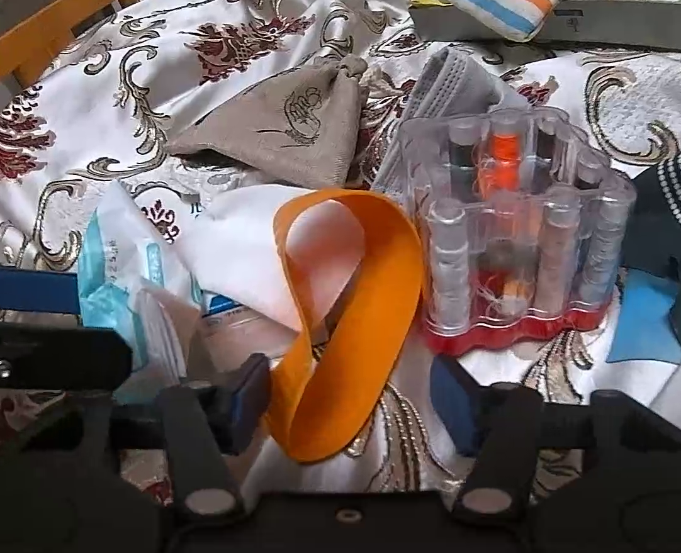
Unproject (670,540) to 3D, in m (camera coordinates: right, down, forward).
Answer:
(0.040, 0.033, 0.040)

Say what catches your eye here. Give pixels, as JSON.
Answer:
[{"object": "orange band", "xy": [355, 314]}]

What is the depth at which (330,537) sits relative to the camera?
0.05 meters

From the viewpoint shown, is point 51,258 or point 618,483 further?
point 51,258

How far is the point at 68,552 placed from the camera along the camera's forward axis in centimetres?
4.1

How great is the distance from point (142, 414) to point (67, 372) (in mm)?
65

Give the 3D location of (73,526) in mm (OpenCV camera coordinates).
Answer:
(-34, 31, 45)

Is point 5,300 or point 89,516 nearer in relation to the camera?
point 89,516

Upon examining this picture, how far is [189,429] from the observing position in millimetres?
78

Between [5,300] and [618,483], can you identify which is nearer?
[618,483]

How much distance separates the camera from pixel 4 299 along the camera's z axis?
0.567 ft

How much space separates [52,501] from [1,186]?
1.199ft

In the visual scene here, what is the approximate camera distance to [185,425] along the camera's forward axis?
0.259 ft

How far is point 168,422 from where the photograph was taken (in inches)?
3.14

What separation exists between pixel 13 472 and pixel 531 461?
8.0 cm

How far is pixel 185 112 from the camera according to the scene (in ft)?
1.31

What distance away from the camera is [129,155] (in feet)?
1.16

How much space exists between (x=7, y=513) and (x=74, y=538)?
12 mm
